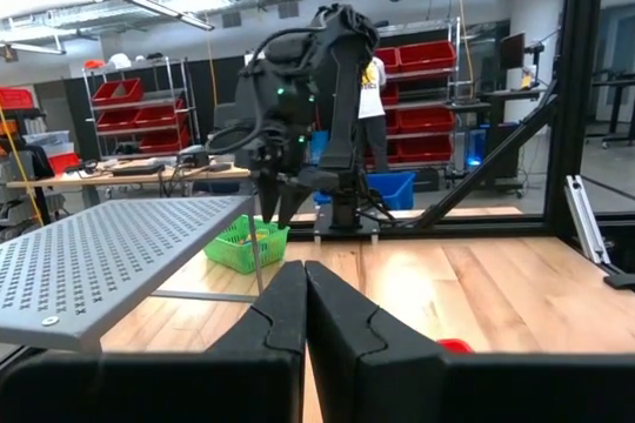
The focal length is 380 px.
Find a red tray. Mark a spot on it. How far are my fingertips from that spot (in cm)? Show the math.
Where the fingertips would meet: at (305, 281), depth ≈ 11.0 cm
Red tray: at (433, 119), depth ≈ 350.2 cm
Forward = object depth − fingertip depth = 350.2 − 11.0 = 339.2 cm
Right of the fingertips ≈ 149.8 cm
Down from the fingertips ≈ -90.3 cm
Distance = √(forward² + right² + down²) = √(339.2² + 149.8² + (-90.3)²) = 381.6 cm
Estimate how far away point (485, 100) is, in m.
3.37
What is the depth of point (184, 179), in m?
2.06
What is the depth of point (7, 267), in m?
0.34
